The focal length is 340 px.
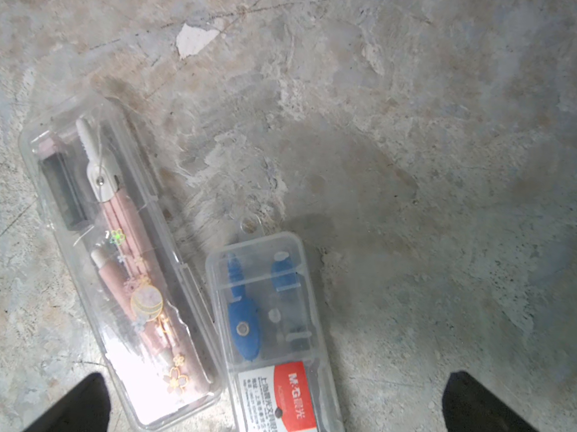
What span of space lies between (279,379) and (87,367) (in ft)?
0.315

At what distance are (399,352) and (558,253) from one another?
76 mm

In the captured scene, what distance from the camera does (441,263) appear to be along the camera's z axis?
0.151 metres

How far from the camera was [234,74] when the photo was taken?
15.8 cm

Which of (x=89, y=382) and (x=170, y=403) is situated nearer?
(x=89, y=382)

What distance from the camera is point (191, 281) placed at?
0.157 m

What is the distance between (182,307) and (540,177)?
0.166m

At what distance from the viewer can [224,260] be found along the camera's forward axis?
0.156 meters

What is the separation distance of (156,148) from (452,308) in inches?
5.92

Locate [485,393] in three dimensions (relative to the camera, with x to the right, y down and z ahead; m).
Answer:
(0.047, 0.040, 0.086)

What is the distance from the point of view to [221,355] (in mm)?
155

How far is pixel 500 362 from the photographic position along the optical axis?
148 millimetres

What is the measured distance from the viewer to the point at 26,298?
161 mm

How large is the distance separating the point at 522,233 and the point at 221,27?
0.160m

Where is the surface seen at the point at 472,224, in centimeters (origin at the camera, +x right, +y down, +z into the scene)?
(7.8, 0.3, 15.0)

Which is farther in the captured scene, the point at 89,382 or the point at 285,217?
the point at 285,217

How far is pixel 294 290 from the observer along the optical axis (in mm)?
141

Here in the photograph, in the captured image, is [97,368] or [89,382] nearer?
[89,382]

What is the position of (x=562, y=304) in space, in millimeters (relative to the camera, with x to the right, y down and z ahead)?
(112, 34, 147)

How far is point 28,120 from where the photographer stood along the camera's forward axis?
6.44 inches

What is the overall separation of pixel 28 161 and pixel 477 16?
0.733 ft
